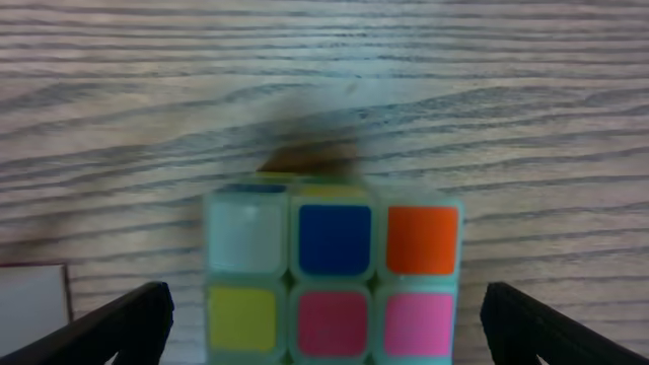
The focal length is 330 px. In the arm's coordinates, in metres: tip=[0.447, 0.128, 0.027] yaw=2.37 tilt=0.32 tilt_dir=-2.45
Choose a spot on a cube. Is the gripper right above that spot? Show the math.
Cube: pixel (333, 269)
Going straight down, the gripper lands at: (320, 301)
Gap right in the image ≈ 0.002 m
Gap up in the image ≈ 0.020 m
Image right, in the arm's axes = (cos(yaw), sin(yaw)) = (cos(2.37), sin(2.37)) = (-0.717, 0.697)
Image up, in the arm's axes = (-sin(yaw), cos(yaw)) = (-0.697, -0.717)
Move = gap right * image right + gap up * image up = 0.002 * (-0.717, 0.697) + 0.020 * (-0.697, -0.717) = (-0.015, -0.013) m
Goal = tip + move = (0.447, 0.128) + (-0.015, -0.013) = (0.432, 0.115) m
Length of the move = sqrt((-0.015)^2 + (-0.013)^2) = 0.01985 m
Lined up (within 0.02 m)? 0.01985 < 0.02, so yes
